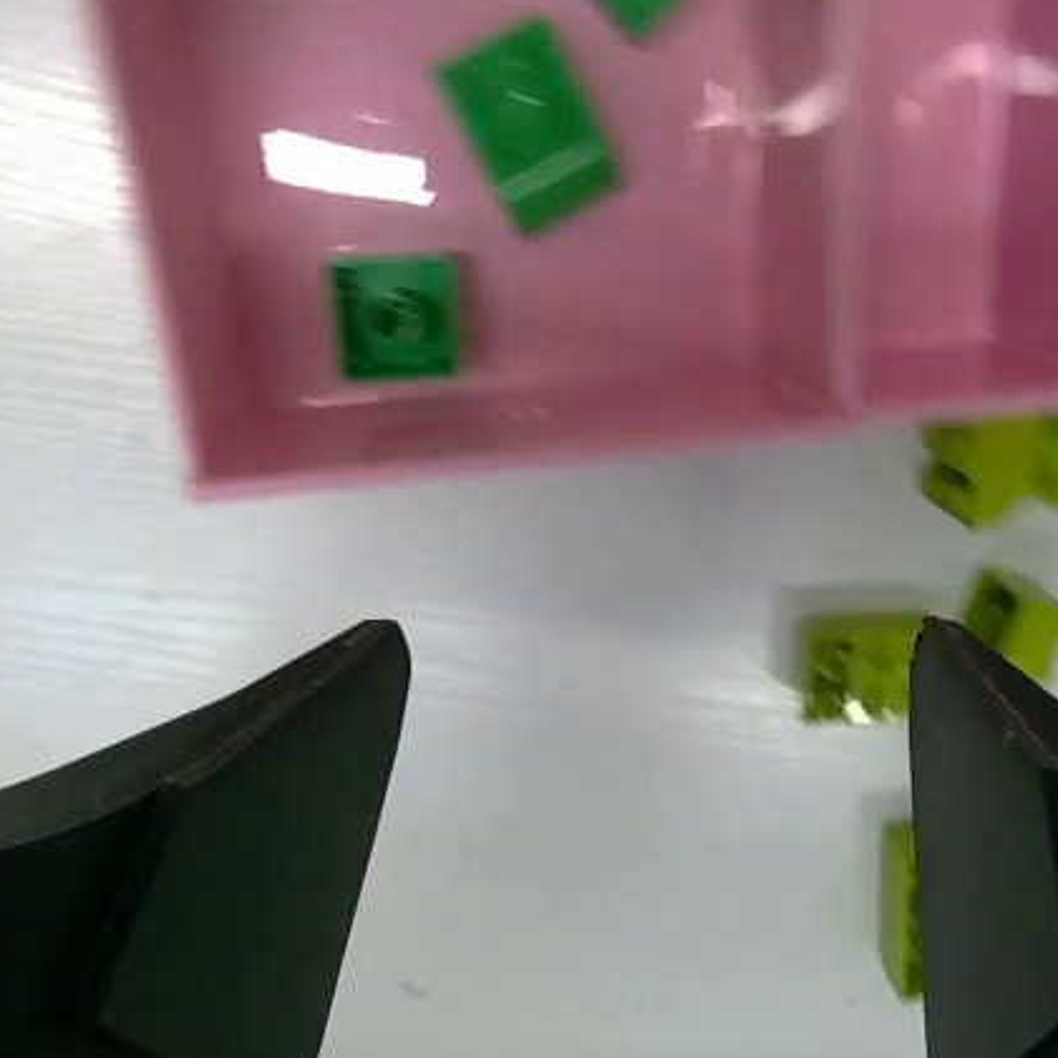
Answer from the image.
open gripper how much for the dark green lego at x=512, y=89? I need it in m. ~0.030 meters
Given the dark green lego at x=512, y=89 and the yellow-green lego at x=1008, y=615, return the one farther from the camera. The yellow-green lego
Estimate the distance from the camera to the end pink bin at x=887, y=139. I need it in m. ~0.283 meters
